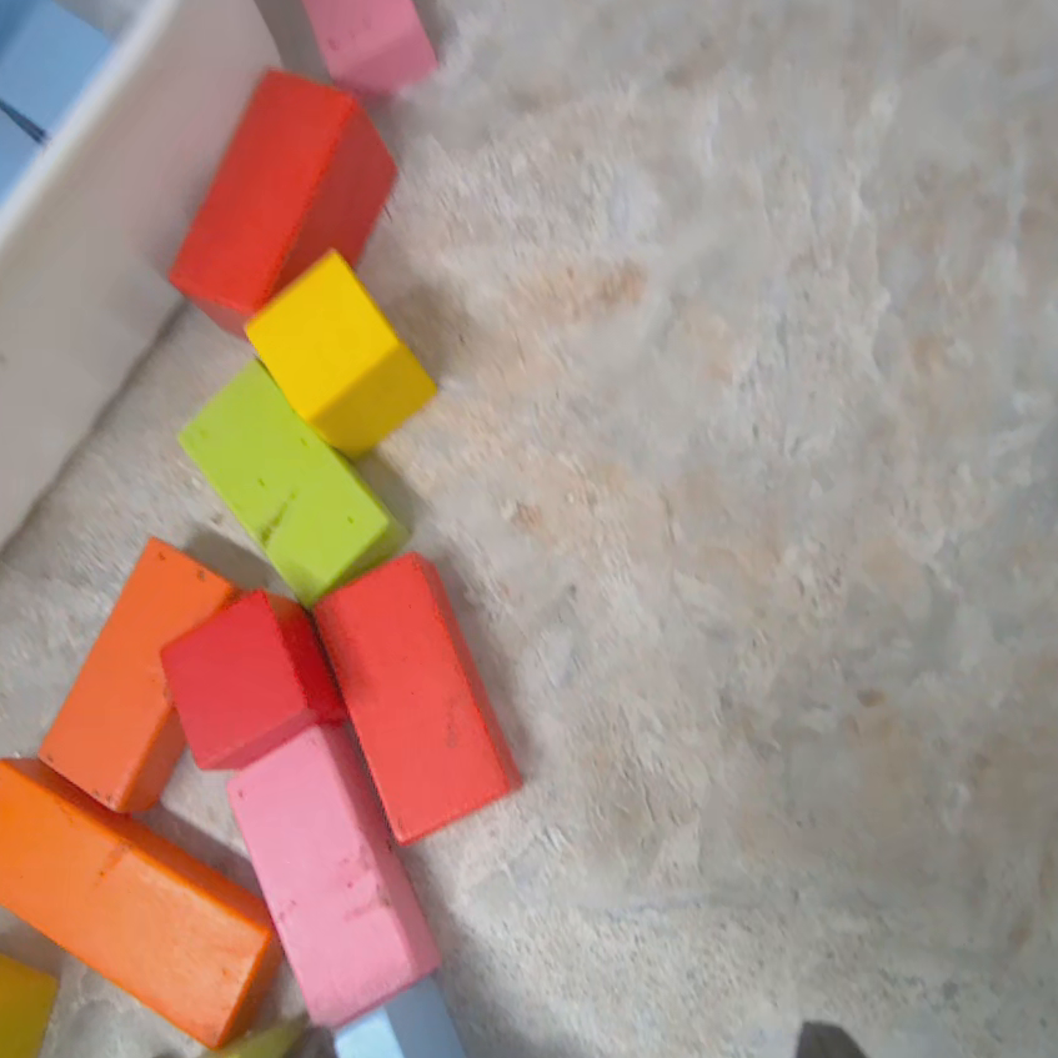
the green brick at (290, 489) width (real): 3 centimeters.
